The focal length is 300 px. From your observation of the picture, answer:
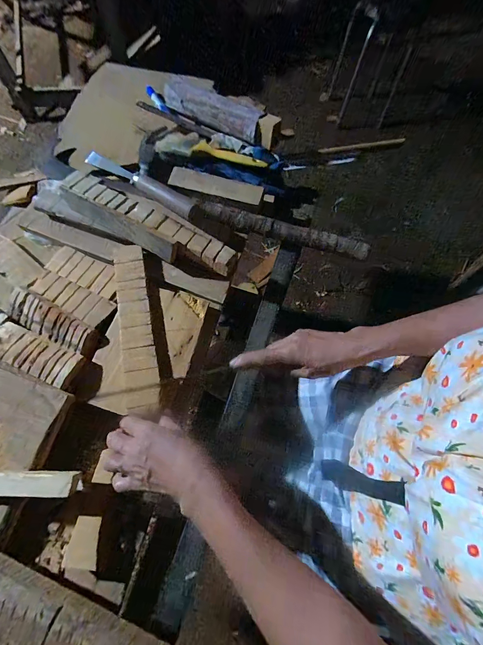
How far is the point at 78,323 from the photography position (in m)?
0.439

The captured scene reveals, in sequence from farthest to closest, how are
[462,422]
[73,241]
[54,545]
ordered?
[73,241] > [54,545] > [462,422]

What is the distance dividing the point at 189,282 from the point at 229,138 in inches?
13.03

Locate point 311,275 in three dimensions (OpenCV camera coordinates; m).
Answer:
(0.122, -0.085, 0.525)

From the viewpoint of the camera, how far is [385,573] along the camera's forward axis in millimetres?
315

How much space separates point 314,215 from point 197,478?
0.502 metres

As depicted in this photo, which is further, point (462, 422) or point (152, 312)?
point (152, 312)

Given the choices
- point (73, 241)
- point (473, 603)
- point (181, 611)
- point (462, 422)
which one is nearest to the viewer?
point (473, 603)

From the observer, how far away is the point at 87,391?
1.334 feet

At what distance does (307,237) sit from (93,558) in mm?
522

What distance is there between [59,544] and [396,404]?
1.430ft

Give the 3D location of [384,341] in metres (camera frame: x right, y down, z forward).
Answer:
(0.172, 0.021, 0.362)

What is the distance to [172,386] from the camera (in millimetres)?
420

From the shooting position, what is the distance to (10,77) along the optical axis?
4.838ft

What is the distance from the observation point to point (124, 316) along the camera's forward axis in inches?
17.51

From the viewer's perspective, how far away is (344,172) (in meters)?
0.627

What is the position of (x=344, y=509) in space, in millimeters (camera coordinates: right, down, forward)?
(130, 233, 384)

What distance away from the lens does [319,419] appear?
1.517ft

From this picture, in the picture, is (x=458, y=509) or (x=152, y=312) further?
(x=152, y=312)

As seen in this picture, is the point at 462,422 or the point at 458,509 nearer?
the point at 458,509

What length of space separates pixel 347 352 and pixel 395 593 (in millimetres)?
246

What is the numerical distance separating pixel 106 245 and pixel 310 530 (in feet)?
1.706

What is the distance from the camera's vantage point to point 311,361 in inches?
14.42
